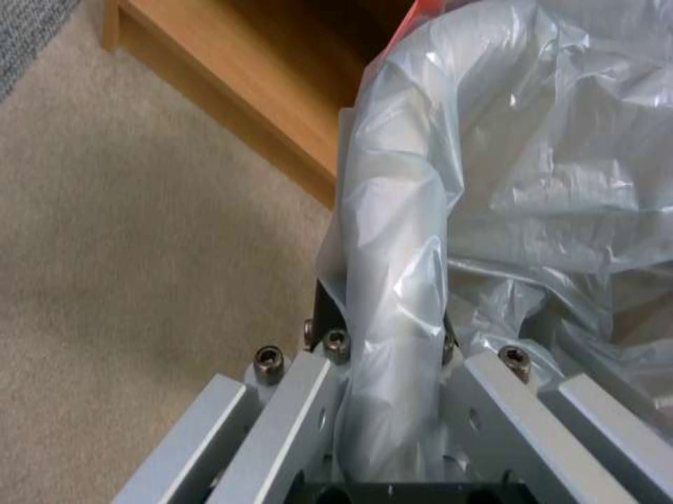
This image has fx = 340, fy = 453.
What is the Euclidean distance between the point at (x=264, y=174) and the point at (x=259, y=84) in cm? Answer in a sentence.
It's about 9.1 centimeters.
The point at (x=230, y=77) — depth in cm? Answer in a sentence.
I'd say 39.2 centimeters.
Please verify whether the lens is less than 20 centimeters from the point at (x=17, y=415).
no
Could you figure out which of the point at (x=259, y=84) and the point at (x=47, y=206) is farther away? Answer in a sentence.
It's the point at (x=259, y=84).
Which is at a greater distance from the camera, the point at (x=264, y=174) or the point at (x=139, y=86)? Answer in a sentence.
That would be the point at (x=264, y=174).
How far off is the point at (x=132, y=316) from whoever took this picture in cm? Answer in a sentence.
It's about 33.7 centimeters away.
